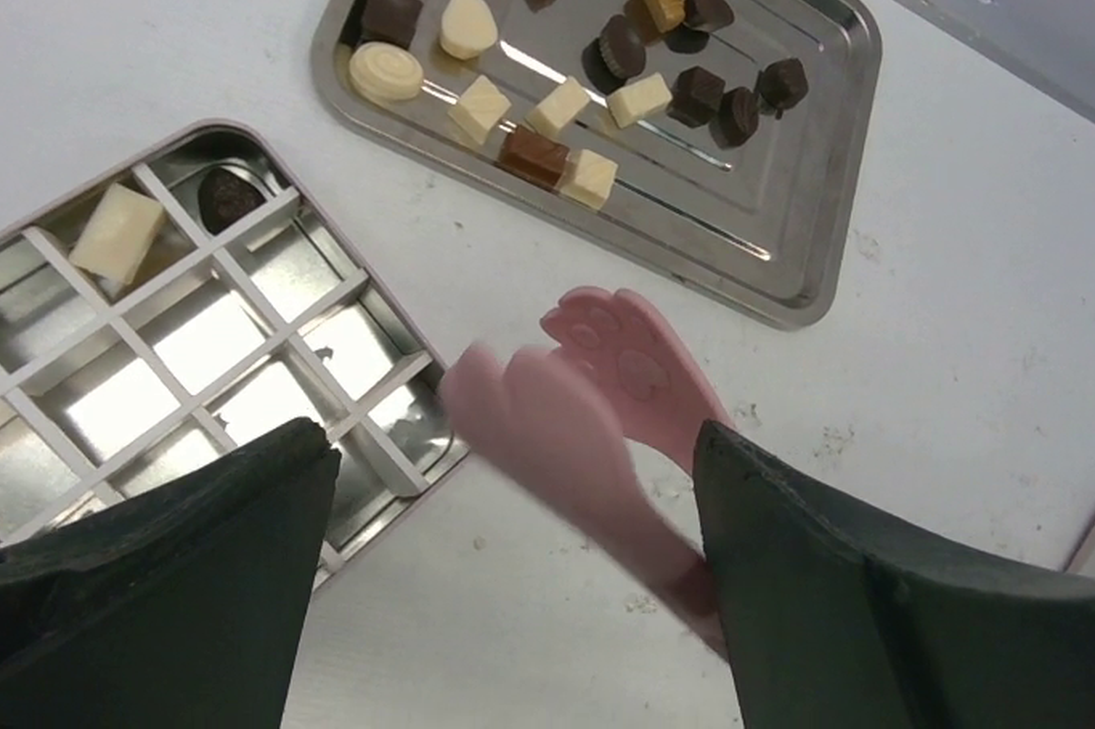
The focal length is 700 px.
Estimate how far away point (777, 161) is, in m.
0.466
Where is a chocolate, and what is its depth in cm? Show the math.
Location: (535, 154)
Endpoints: (503, 143), (562, 171)
Span in the image = sqrt((562 - 503)**2 + (171 - 143)**2) = 65 px
Actual span ~ 3.6 cm
Depth = focal length * actual span / span in the image = 700 * 3.6 / 65 = 38.8 cm
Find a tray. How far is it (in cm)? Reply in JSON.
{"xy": [720, 215], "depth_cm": 44.2}
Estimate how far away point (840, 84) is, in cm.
49.7
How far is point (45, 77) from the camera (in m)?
0.315
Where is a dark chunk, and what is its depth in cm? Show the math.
Location: (394, 10)
Endpoints: (365, 10), (416, 23)
Span in the image = sqrt((416 - 365)**2 + (23 - 10)**2) = 53 px
Actual span ~ 2.7 cm
Depth = focal length * actual span / span in the image = 700 * 2.7 / 53 = 35.7 cm
